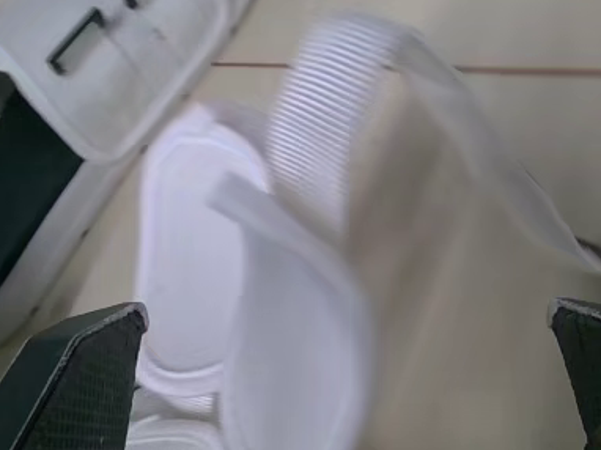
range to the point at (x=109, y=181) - 29.4 cm
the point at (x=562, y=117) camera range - 20.3 cm
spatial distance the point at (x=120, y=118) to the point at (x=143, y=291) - 9.8 cm
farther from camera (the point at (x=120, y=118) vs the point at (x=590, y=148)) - The point at (x=120, y=118)
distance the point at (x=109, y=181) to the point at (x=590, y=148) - 20.7 cm
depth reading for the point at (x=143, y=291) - 21.2 cm
